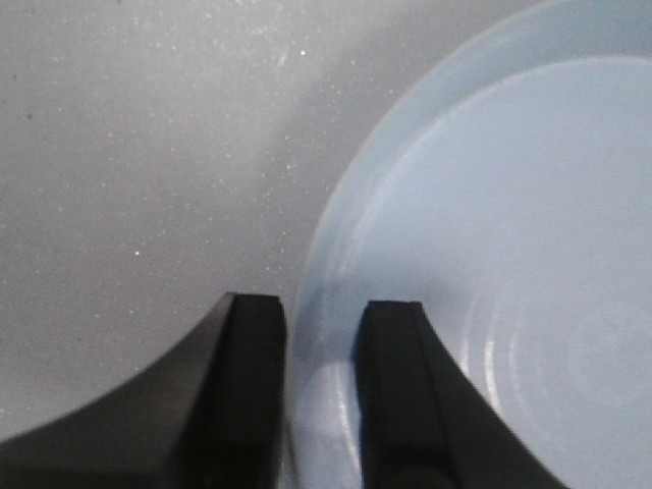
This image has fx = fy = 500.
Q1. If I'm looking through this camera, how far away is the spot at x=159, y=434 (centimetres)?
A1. 6.3

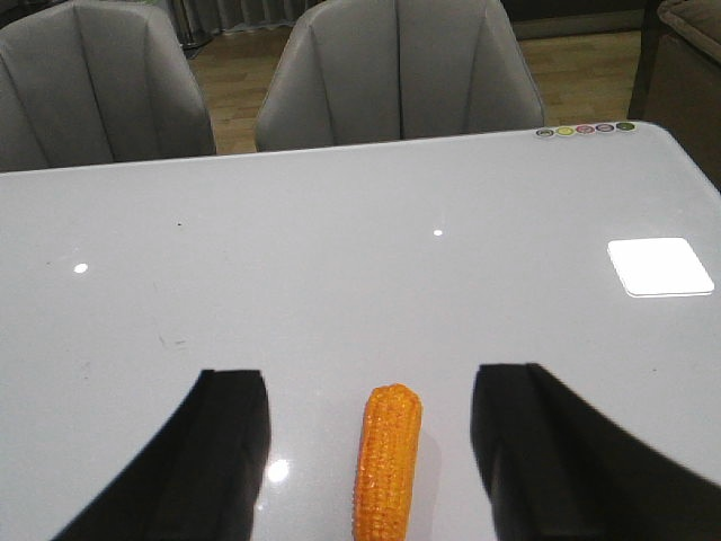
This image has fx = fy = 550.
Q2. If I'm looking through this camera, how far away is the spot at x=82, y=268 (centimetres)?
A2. 68.3

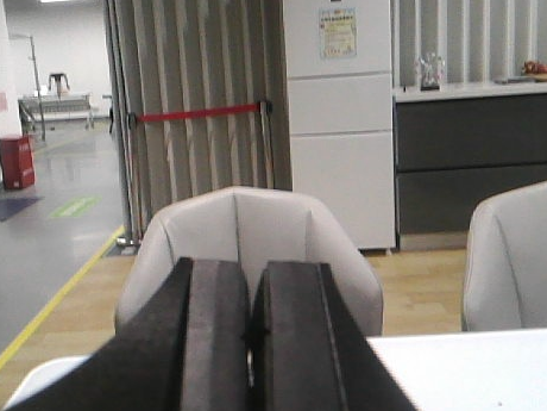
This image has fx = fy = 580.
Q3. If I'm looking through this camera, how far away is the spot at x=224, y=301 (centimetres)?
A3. 10.3

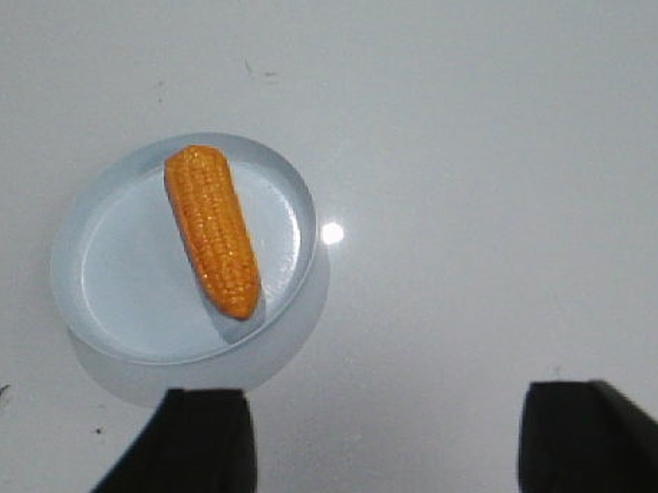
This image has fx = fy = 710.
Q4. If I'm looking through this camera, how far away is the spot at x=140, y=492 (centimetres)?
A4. 8.9

